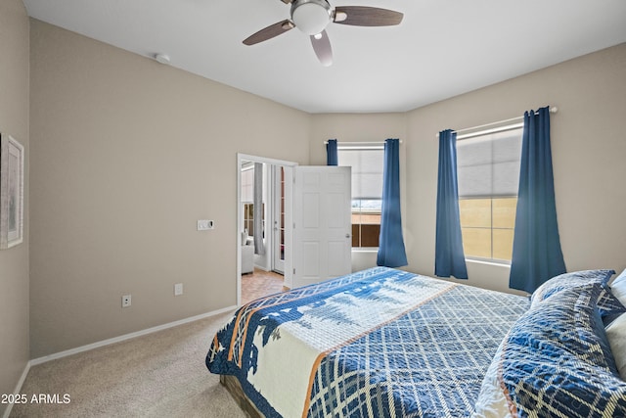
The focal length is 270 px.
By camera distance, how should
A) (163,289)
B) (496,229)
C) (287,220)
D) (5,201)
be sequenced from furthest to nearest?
(287,220), (496,229), (163,289), (5,201)

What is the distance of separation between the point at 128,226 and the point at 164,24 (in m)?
1.86

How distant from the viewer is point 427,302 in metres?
1.91

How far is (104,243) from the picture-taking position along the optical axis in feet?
8.20

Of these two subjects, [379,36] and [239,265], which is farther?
[239,265]

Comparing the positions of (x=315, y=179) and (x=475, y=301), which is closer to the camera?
(x=475, y=301)

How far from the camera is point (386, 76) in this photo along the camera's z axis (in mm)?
3125

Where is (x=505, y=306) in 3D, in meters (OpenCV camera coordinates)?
(1.31, 0.67, 1.83)

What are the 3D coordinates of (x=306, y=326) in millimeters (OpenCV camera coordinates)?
(-35, 653, 1483)

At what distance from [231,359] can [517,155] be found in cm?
367

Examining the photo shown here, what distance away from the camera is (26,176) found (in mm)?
2119

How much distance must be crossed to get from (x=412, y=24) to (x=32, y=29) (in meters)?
3.13

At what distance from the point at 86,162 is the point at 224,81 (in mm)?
1730

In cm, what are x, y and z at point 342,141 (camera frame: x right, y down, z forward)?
(48, -108, 427)

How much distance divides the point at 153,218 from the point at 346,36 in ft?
8.56

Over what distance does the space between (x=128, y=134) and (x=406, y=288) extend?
2.99 m

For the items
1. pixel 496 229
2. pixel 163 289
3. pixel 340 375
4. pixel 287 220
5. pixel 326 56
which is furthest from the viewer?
pixel 287 220

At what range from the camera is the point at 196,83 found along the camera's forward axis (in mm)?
3104

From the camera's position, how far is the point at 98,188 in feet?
8.11

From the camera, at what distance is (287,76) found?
10.4 ft

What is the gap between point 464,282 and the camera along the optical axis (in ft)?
11.8

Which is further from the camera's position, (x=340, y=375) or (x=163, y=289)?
(x=163, y=289)

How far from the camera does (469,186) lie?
3559 millimetres
